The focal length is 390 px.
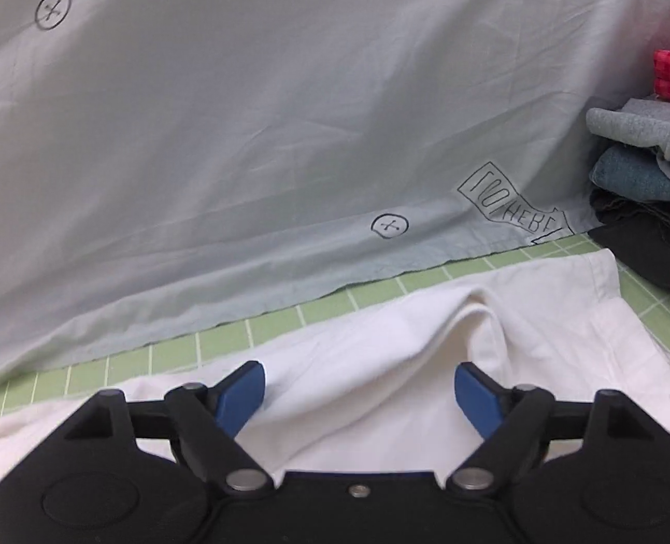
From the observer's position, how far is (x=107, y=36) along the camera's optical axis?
0.17 metres

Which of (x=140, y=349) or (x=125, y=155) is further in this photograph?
(x=140, y=349)

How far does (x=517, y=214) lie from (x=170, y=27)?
1.033ft

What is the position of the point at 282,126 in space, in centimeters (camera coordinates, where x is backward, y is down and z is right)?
(-24.6, -9.7, -3.6)

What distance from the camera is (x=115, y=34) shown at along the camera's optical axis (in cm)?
17.1

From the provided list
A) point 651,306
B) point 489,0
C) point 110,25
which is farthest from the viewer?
point 651,306

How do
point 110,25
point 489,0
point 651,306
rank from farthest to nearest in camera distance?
point 651,306
point 489,0
point 110,25

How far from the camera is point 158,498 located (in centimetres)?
4.8

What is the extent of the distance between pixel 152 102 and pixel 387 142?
0.17 m

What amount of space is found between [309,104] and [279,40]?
49 mm

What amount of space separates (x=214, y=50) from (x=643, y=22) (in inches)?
13.01

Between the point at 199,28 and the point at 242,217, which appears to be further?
the point at 242,217

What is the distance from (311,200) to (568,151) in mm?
222

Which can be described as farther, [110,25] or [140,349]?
[140,349]

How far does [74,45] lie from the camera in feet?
0.54

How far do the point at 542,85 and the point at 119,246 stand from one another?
1.114ft

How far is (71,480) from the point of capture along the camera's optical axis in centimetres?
4.7

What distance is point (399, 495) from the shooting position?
0.171ft

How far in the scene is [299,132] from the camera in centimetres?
25.0

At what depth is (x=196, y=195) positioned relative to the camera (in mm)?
259

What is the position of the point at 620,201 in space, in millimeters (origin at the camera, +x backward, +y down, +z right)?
(-279, -65, 259)

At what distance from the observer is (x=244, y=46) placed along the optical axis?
0.21 meters

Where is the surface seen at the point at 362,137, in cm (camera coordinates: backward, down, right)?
(-25.9, -9.4, 1.9)
